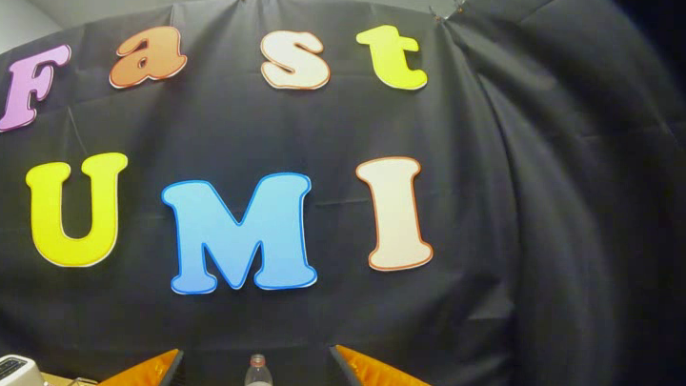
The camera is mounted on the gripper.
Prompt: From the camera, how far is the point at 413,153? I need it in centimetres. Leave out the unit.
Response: 80.1

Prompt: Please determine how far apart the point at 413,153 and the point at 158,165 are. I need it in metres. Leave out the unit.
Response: 0.647

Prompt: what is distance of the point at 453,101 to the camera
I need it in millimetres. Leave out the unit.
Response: 867

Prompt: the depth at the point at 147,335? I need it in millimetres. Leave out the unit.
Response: 549

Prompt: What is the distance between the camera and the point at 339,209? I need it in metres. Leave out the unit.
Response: 0.735

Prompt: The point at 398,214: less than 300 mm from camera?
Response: no

